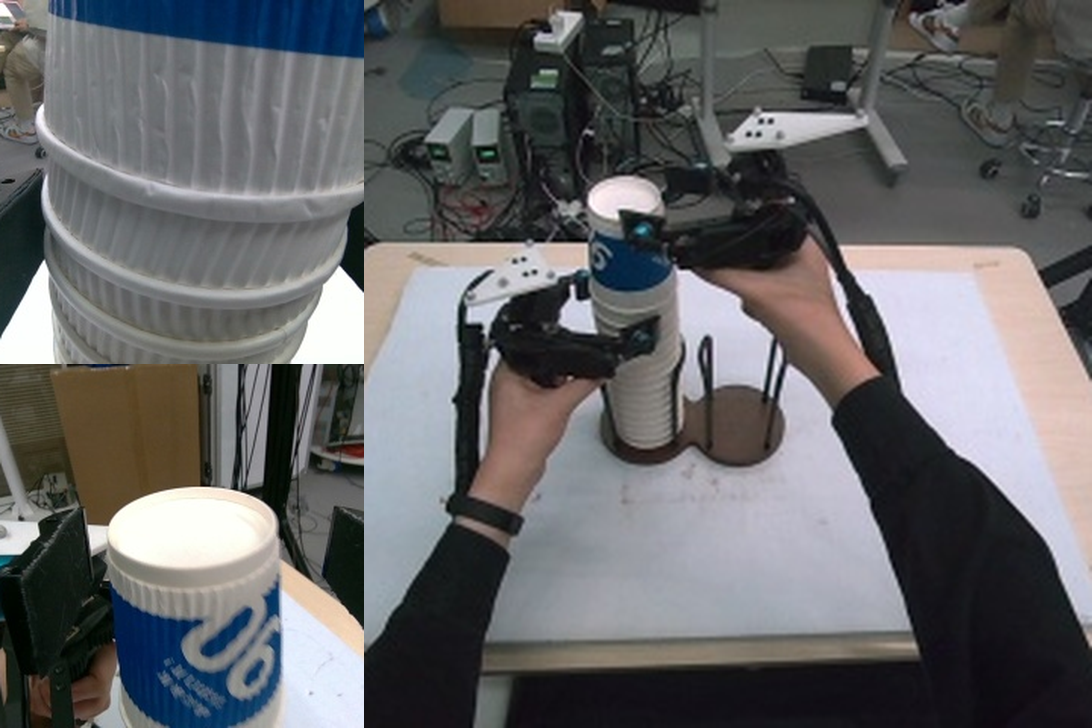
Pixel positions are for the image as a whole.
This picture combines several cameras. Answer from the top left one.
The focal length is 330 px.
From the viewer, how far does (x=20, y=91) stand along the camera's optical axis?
71.56 inches

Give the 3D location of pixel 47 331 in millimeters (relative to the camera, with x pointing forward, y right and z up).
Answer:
(263, -111, -123)

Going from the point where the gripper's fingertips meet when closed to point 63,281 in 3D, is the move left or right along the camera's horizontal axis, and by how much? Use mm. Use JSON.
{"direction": "left", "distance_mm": 25}

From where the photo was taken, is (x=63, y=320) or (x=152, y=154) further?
(x=63, y=320)

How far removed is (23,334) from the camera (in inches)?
10.12

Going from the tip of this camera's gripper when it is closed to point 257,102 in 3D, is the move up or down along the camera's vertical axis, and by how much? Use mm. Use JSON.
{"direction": "up", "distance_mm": 18}

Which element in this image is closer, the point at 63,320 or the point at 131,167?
the point at 131,167

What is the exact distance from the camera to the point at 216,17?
4.0cm

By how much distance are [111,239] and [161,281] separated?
0.01 meters

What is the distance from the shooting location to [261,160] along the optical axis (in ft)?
0.15

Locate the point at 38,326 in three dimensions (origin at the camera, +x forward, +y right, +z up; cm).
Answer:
(26.5, -12.0, -12.1)

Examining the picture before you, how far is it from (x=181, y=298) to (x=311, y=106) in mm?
35

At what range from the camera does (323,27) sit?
0.04 m

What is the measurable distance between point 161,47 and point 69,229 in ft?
0.12

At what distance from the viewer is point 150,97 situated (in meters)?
0.04

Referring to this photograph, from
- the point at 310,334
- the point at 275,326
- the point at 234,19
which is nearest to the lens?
the point at 234,19

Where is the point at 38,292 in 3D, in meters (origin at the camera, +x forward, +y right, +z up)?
(0.296, -0.134, -0.103)

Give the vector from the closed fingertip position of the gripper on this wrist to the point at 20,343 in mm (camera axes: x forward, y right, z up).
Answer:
(136, -129, -121)

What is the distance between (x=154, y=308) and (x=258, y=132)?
0.03 meters

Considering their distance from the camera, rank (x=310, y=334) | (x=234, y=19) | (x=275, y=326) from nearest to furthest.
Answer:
1. (x=234, y=19)
2. (x=275, y=326)
3. (x=310, y=334)

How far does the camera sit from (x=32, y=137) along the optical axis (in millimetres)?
2039

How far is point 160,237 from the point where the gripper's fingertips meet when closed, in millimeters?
63

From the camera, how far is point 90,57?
46mm

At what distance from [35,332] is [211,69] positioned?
0.29 metres

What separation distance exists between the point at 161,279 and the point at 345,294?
0.36m

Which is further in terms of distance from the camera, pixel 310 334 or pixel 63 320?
pixel 310 334

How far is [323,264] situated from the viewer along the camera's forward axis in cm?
6.3
